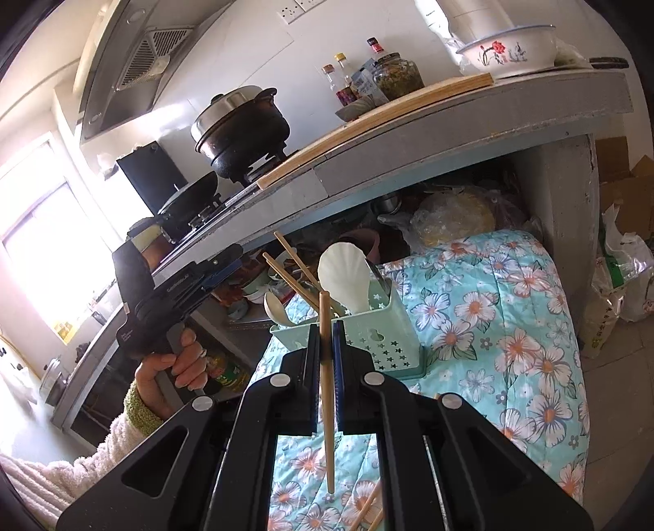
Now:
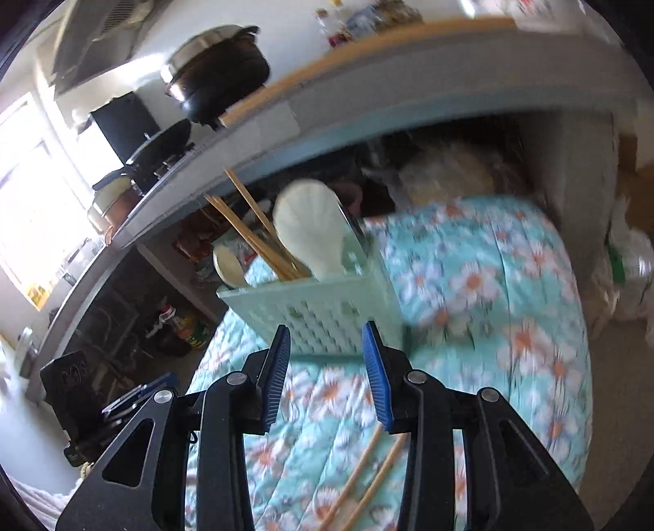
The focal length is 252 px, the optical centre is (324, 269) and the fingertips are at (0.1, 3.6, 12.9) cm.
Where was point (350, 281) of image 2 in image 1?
[375, 313]
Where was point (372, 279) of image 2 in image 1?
[393, 311]
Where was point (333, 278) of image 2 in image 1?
[362, 312]
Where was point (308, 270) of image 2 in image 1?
[343, 309]
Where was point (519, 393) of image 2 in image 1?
[514, 388]
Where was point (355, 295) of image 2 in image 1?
[380, 324]
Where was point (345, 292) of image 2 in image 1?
[372, 321]
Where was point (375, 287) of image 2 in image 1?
[395, 318]
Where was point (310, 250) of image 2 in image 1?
[345, 294]
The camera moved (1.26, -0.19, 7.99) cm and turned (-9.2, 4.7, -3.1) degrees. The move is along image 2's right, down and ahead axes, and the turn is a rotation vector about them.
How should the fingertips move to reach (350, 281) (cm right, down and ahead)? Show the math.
In image 1: (375, 313)
Lens distortion: small
With the camera's turn undone = (375, 313) rotated by (9.2, -4.7, 3.1) degrees = (352, 274)
Disparity in y = 274 - 281 = -7 px, too small to triangulate
Depth ≈ 19.4 cm
Right of the camera = (x - centre x) * depth / focal length = (350 - 324) * 19.4 / 252 = 2.0 cm
Down from the camera = (y - centre y) * depth / focal length = (281 - 269) * 19.4 / 252 = 0.9 cm
Offset = (right, down, depth) - fingertips = (2.0, 0.9, 19.4) - (0.1, 3.6, 12.9) = (1.9, -2.7, 6.5) cm
Between the fingers? no
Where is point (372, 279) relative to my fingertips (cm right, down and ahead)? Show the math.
In image 1: (393, 311)
Lens distortion: small
With the camera's turn undone = (393, 311) rotated by (9.2, -4.7, 3.1) degrees = (369, 273)
Disparity in y = 273 - 279 = -6 px, too small to triangulate
Depth ≈ 19.5 cm
Right of the camera = (x - centre x) * depth / focal length = (372 - 324) * 19.5 / 252 = 3.7 cm
Down from the camera = (y - centre y) * depth / focal length = (279 - 269) * 19.5 / 252 = 0.8 cm
Offset = (right, down, depth) - fingertips = (3.7, 0.8, 19.5) - (0.1, 3.6, 12.9) = (3.6, -2.8, 6.6) cm
Between the fingers? no
